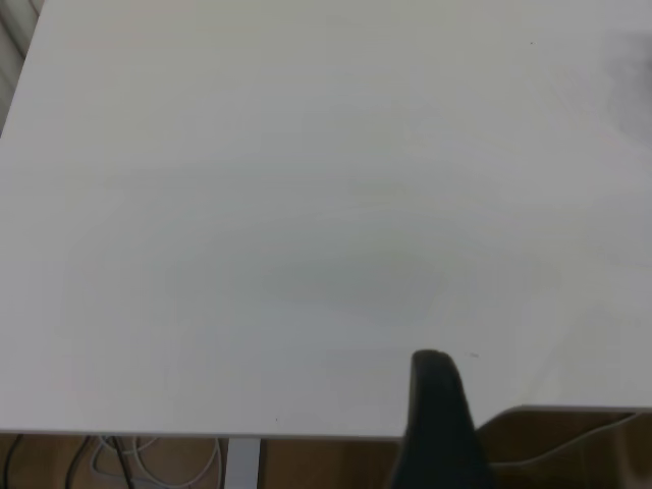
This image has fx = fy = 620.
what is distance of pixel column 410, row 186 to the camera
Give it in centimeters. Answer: 53.3
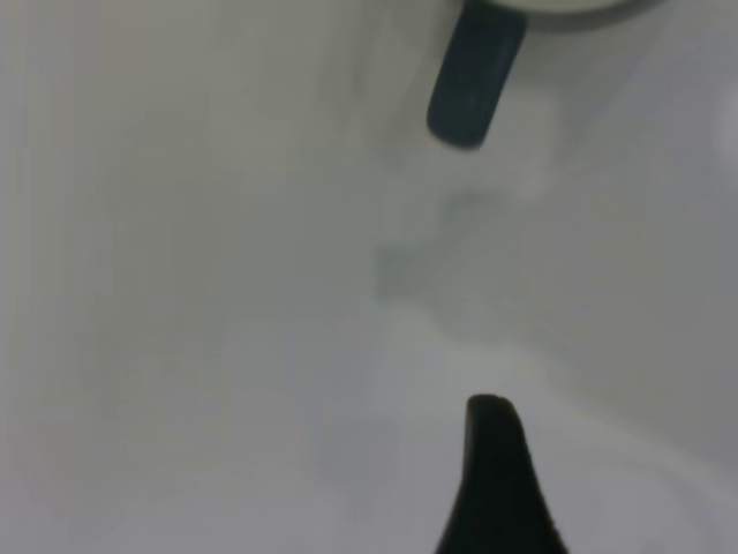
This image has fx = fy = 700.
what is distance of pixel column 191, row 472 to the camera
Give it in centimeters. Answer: 34.3
